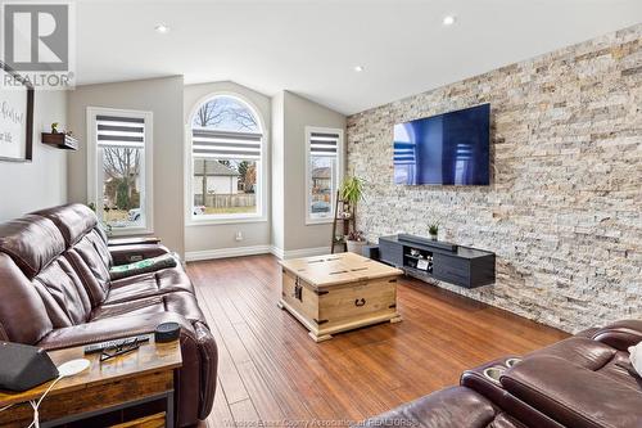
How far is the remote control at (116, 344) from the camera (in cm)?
146.0
